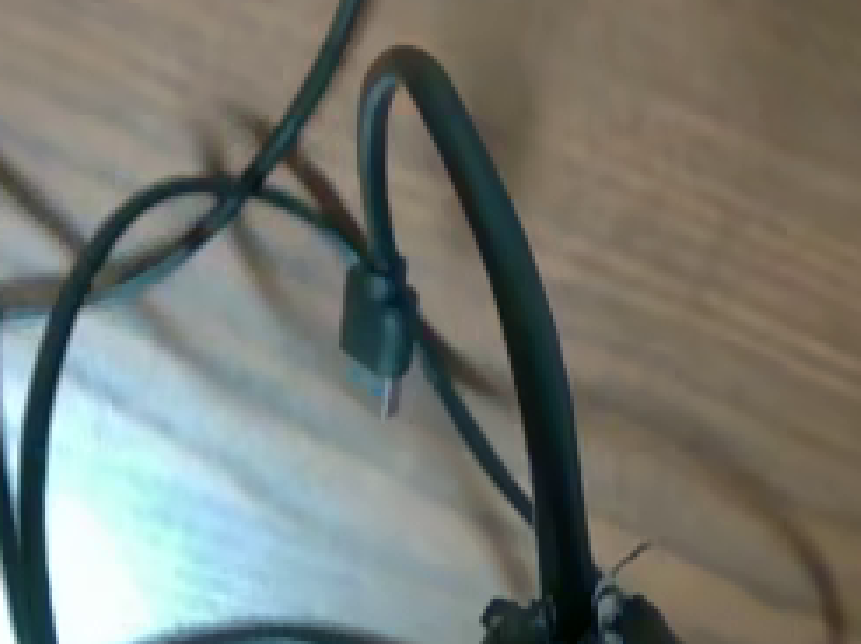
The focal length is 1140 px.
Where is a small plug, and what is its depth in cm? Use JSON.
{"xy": [379, 299], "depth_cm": 26.9}
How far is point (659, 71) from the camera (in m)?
0.271
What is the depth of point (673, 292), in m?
0.279
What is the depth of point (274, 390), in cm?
27.0
